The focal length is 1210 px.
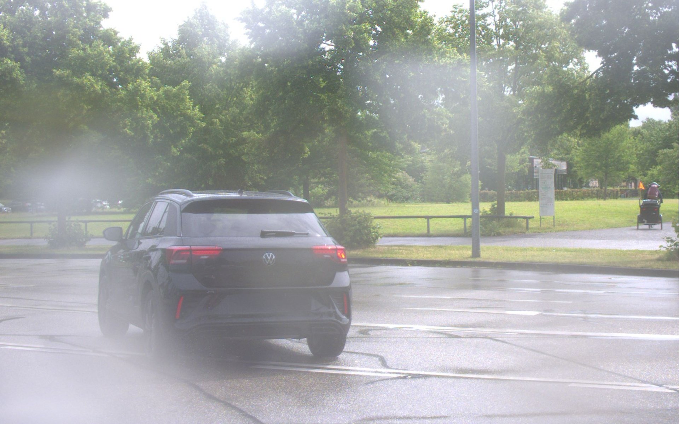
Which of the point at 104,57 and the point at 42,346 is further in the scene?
the point at 104,57

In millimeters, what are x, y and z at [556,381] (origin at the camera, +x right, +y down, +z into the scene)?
(1802, 1416, 9942)

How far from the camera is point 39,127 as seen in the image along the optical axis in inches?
1526

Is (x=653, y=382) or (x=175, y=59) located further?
(x=175, y=59)

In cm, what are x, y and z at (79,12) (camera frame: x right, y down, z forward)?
(-789, -592, 3706)

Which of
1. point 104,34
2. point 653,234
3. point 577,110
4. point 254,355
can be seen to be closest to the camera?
point 254,355

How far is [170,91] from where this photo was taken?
43.7 meters

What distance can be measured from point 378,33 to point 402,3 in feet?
3.86

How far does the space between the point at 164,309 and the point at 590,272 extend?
16.6 metres

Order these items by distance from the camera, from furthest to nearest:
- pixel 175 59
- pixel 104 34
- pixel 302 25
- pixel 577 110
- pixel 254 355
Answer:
1. pixel 175 59
2. pixel 104 34
3. pixel 302 25
4. pixel 577 110
5. pixel 254 355

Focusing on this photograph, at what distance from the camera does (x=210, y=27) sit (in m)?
45.1

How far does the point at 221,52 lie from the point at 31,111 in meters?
9.12

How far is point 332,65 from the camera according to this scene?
104 ft

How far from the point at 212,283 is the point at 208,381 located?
79 cm

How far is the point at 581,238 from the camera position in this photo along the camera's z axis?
1401 inches

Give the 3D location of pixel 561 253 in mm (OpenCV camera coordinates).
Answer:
(5625, 1142, 30437)

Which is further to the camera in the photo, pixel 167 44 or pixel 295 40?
pixel 167 44

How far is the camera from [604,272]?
25.1 meters

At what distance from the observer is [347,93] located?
32464mm

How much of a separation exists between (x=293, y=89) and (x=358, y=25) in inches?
105

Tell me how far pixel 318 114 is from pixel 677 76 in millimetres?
9567

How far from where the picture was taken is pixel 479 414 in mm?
8362

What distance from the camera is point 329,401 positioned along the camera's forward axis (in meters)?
9.03
